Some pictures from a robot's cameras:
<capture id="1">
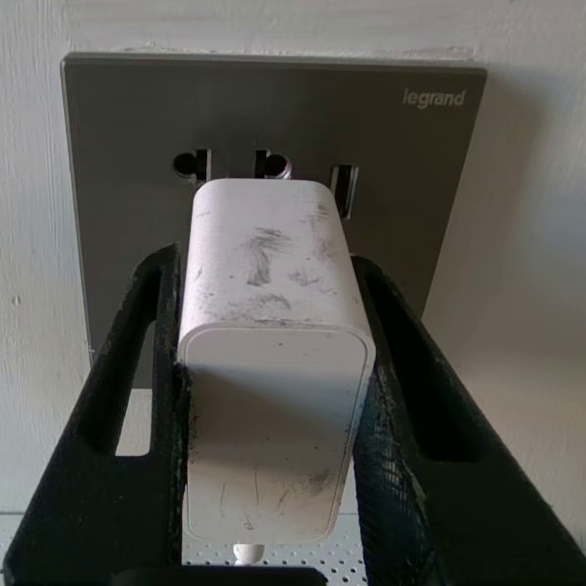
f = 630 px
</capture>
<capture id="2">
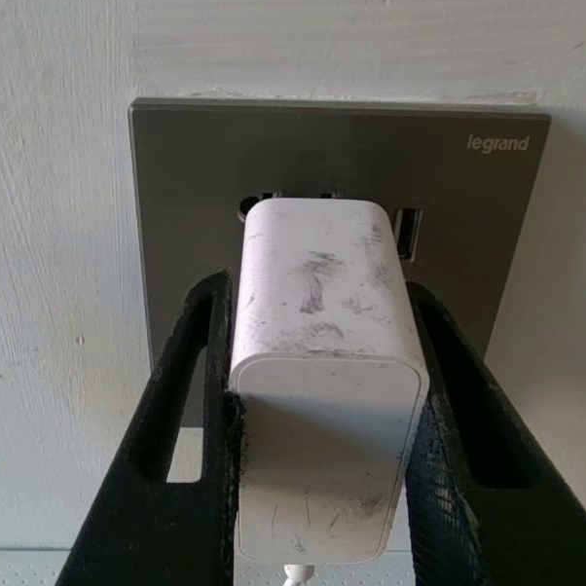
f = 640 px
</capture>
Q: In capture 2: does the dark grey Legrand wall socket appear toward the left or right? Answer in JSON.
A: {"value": "right"}
